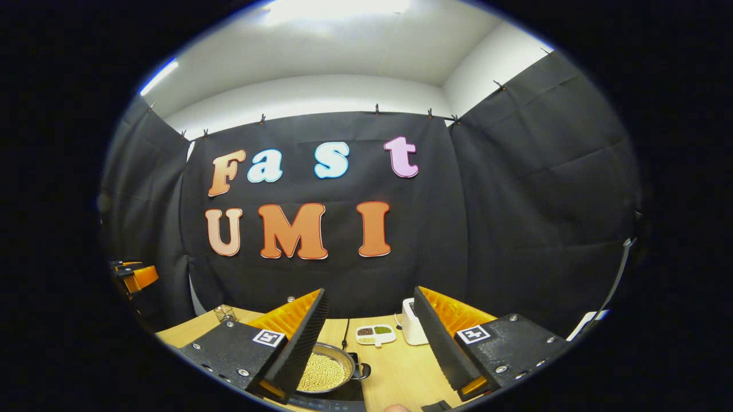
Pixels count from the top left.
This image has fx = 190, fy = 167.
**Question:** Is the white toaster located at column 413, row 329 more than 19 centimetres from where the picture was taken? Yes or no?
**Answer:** yes

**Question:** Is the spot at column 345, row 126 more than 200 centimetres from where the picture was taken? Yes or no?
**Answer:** no

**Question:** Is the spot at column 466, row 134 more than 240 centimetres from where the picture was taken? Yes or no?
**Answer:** no

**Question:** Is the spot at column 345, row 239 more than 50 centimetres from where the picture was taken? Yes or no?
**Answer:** yes

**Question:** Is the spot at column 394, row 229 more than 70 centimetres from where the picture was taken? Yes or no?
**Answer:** yes

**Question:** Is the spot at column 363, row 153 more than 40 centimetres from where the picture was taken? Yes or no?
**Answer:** yes

